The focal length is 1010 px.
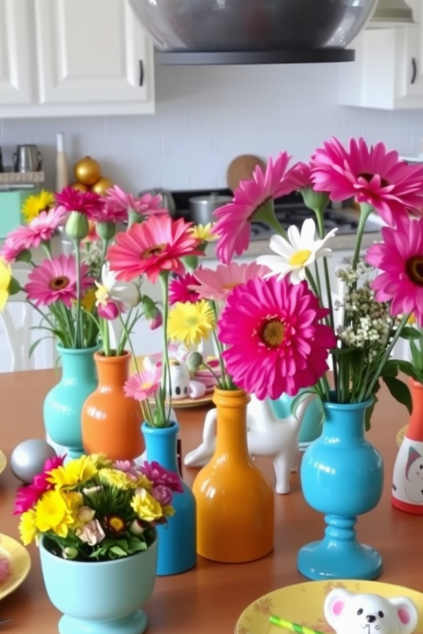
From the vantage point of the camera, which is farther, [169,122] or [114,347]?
[169,122]

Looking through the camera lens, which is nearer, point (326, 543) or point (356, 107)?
point (326, 543)

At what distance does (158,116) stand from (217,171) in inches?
11.8

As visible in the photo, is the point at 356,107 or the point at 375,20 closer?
the point at 375,20

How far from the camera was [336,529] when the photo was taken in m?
1.27

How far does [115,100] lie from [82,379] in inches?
73.5

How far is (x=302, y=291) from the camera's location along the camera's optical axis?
3.55 ft

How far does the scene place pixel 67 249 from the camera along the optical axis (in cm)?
317

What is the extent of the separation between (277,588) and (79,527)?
0.30m

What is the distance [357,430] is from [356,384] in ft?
0.20

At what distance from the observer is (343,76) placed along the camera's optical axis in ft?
12.6

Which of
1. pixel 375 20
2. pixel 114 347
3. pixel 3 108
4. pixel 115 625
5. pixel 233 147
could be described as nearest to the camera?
pixel 115 625

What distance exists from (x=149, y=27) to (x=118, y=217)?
48 cm

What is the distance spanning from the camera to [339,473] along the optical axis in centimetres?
121

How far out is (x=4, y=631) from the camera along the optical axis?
1.16 metres

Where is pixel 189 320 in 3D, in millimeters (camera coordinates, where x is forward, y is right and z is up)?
(1383, -31, -5)

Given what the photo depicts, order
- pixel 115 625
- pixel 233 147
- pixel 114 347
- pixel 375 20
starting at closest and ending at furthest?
pixel 115 625, pixel 114 347, pixel 375 20, pixel 233 147

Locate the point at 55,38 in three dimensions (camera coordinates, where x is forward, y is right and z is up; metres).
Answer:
(3.16, -0.49, 0.87)

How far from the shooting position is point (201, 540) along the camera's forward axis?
1316 millimetres

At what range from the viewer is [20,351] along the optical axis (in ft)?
7.87

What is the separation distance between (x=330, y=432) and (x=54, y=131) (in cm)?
259

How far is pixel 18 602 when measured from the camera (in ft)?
4.01

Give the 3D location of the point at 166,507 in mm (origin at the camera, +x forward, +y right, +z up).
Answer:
(1110, -50, -209)
